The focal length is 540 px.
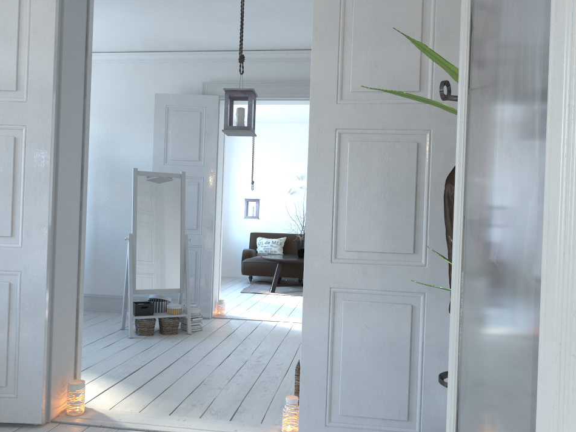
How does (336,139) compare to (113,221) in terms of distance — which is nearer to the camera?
(336,139)

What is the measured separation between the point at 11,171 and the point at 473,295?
2422mm

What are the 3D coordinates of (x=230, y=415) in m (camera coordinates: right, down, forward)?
(-0.31, 1.08, 2.89)

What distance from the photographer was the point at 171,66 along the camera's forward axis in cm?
579

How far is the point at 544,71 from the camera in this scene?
2842mm

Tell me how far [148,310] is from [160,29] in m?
2.60

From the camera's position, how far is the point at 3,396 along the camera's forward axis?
2.62 m

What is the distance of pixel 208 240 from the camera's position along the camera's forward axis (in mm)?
5612

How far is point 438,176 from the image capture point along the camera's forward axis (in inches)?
93.3

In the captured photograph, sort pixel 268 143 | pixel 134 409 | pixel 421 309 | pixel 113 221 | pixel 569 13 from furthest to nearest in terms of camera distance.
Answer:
pixel 268 143 > pixel 113 221 > pixel 134 409 > pixel 421 309 > pixel 569 13

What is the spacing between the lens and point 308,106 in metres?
8.20

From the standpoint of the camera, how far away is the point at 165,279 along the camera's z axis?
16.1 feet

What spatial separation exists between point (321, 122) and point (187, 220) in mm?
3421

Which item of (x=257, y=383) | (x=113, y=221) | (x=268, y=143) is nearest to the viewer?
(x=257, y=383)

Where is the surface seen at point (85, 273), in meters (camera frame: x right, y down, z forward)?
(-2.23, 0.64, 5.90)

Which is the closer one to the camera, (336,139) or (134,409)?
(336,139)

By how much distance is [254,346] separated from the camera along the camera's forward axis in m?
4.50

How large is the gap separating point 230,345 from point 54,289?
2043 mm

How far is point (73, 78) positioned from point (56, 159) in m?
0.45

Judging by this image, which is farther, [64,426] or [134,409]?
[134,409]

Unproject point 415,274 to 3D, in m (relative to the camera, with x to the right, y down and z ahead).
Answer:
(0.56, 0.26, 2.38)

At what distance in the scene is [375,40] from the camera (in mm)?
2415

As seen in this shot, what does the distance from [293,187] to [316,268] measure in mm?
7214
